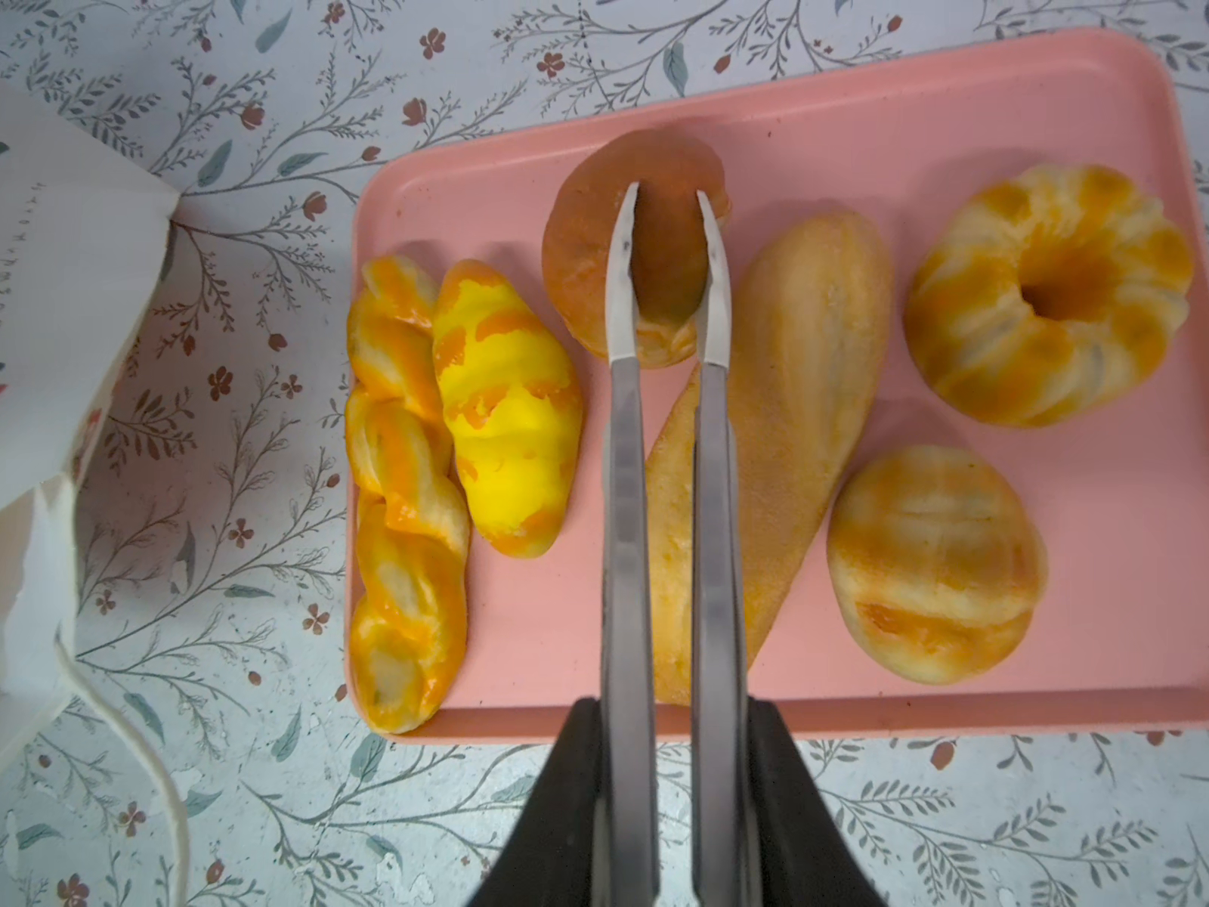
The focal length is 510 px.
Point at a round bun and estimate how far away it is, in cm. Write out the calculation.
Location: (937, 552)
Endpoints: (837, 598), (1034, 526)
Apparent size = √((1034 − 837)² + (598 − 526)²) = 210 px
Physical size ≈ 6.9 cm
Depth = focal length × physical size ÷ apparent size = 510 × 6.9 ÷ 210 = 16.8 cm
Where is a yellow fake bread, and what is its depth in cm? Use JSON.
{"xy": [816, 288], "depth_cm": 18.4}
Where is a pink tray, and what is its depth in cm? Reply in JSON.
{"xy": [1159, 637], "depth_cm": 19.7}
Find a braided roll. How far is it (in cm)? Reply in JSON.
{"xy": [413, 527], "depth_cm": 22.2}
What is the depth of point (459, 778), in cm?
23.3
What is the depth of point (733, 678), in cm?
7.6
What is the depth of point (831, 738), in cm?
20.9
